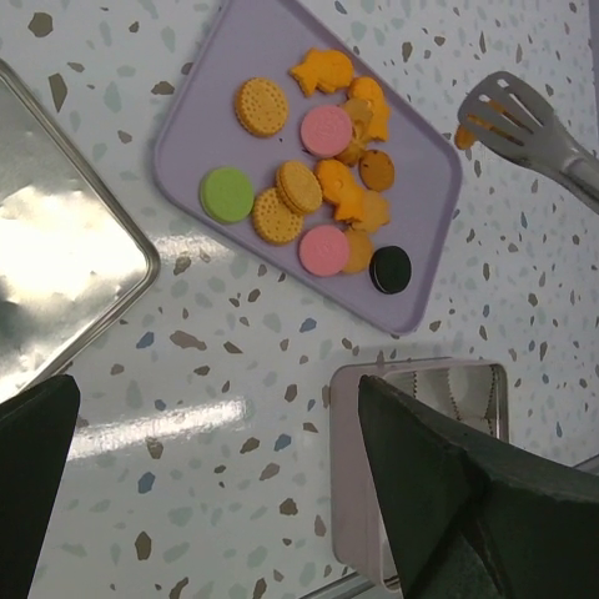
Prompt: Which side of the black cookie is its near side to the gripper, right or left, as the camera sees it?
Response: left

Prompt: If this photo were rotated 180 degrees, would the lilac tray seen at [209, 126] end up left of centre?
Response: no

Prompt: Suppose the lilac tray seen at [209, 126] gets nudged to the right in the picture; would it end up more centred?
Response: yes

